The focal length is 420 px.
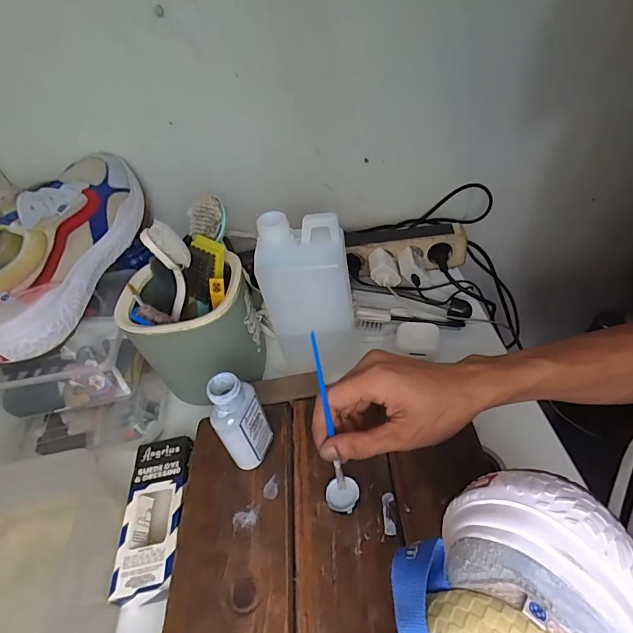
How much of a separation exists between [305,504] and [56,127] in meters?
0.57

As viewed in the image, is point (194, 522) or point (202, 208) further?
point (202, 208)

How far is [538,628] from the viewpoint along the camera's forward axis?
15.8cm

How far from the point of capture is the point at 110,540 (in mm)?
400

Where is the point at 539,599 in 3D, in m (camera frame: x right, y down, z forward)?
(0.096, 0.121, 0.169)

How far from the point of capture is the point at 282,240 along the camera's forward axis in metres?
0.40

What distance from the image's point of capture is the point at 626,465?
1.467 ft

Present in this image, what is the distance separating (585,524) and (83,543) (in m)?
0.41

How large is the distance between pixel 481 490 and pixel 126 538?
33.4 cm

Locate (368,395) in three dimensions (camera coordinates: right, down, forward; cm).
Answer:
(4.1, 5.8, 30.3)

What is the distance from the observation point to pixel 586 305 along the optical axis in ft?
3.12

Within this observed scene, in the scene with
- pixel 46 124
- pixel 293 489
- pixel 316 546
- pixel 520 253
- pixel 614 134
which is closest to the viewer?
pixel 316 546

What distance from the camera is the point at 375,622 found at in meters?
0.31

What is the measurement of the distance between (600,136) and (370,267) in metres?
0.51

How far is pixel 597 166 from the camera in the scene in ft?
2.46

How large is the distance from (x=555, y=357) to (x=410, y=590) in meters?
0.24

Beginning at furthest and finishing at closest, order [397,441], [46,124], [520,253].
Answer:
[520,253] → [46,124] → [397,441]

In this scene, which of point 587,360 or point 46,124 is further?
point 46,124

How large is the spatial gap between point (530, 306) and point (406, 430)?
0.84 m

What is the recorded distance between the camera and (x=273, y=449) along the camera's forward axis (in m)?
0.42

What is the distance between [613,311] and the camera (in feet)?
3.07

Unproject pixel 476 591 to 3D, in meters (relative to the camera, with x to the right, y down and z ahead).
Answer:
(0.069, 0.117, 0.171)

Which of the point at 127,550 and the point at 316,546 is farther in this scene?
the point at 127,550
